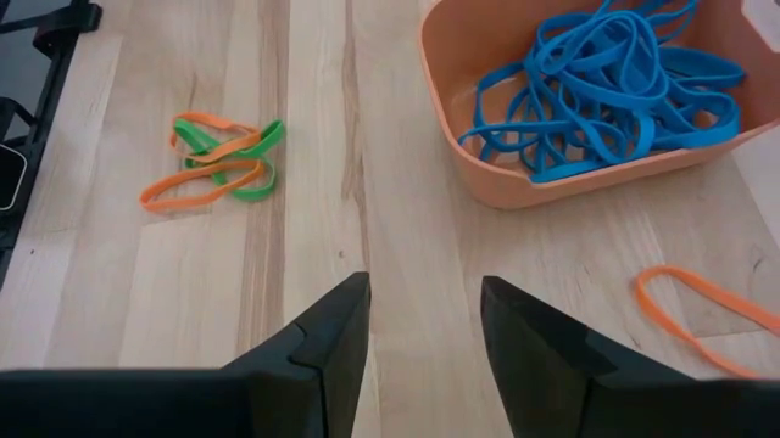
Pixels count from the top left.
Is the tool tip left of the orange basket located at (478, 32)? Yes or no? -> yes
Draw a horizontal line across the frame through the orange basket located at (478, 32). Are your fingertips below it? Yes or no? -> yes
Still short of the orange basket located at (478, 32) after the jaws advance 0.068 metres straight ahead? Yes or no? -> yes
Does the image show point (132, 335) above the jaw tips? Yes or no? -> no
